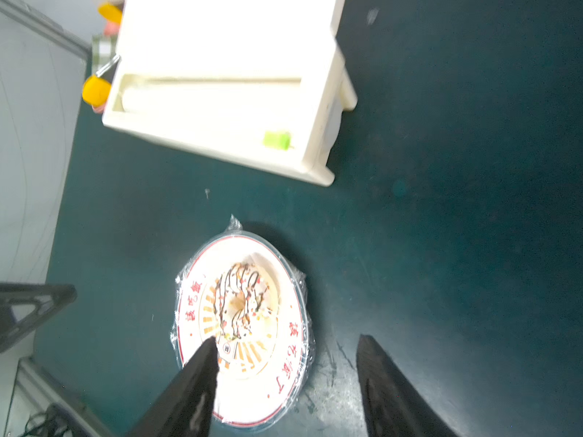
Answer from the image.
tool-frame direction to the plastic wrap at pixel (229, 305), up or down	down
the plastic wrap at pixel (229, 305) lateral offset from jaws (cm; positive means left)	5.5
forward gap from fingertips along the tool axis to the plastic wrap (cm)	12.3
